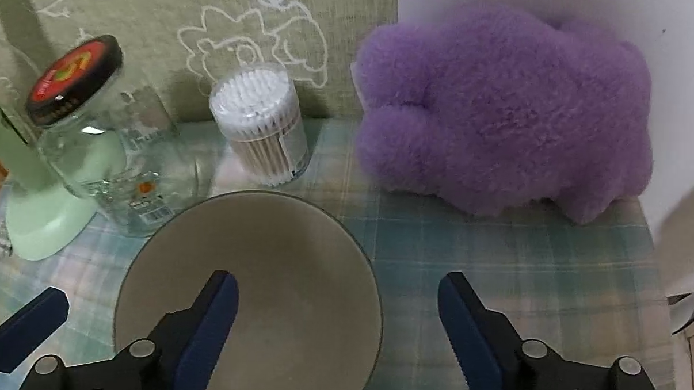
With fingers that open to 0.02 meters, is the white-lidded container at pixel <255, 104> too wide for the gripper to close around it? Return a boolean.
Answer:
true
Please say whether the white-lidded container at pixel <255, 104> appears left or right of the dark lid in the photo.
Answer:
right
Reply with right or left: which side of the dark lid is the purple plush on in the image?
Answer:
right
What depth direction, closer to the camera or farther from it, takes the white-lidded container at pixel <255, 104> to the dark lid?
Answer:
closer
